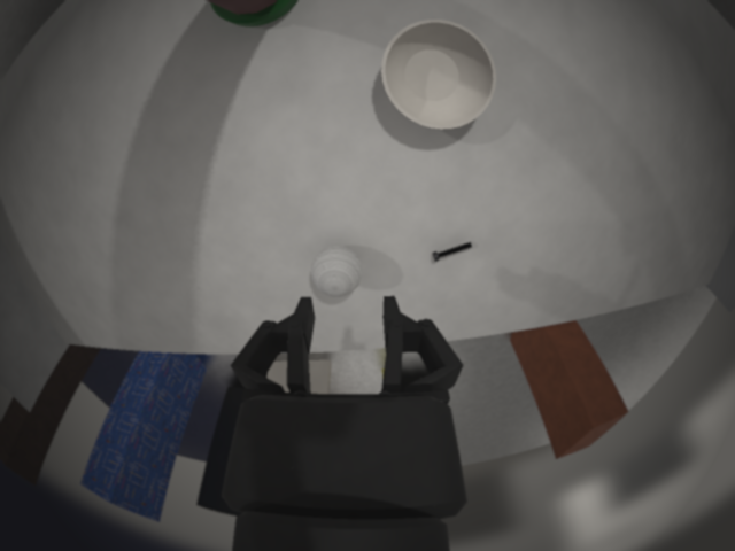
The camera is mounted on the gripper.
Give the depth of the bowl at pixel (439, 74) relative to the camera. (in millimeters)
Looks like 214 mm.

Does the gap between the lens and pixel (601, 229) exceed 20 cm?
Yes

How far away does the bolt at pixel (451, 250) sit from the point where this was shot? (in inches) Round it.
13 in, roughly.

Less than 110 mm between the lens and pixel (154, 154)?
No

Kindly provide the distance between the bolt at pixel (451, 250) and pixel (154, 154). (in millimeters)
My estimate is 369 mm.

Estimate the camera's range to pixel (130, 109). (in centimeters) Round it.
It's about 21 cm away.

